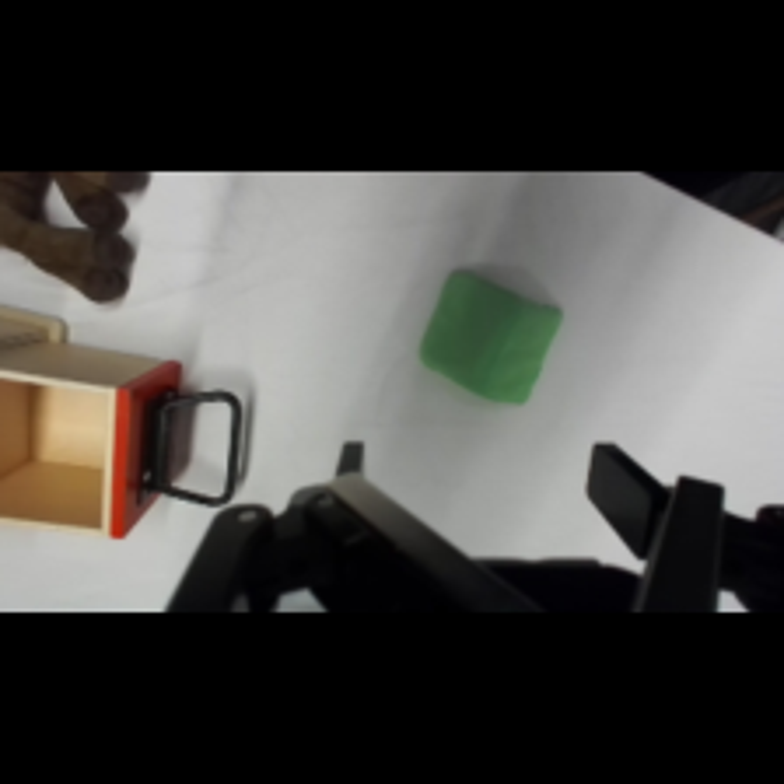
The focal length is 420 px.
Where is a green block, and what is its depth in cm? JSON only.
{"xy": [484, 337], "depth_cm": 31.2}
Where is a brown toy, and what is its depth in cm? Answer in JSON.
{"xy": [92, 260], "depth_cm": 31.3}
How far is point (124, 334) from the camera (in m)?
0.354
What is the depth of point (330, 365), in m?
0.358
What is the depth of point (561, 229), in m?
0.330
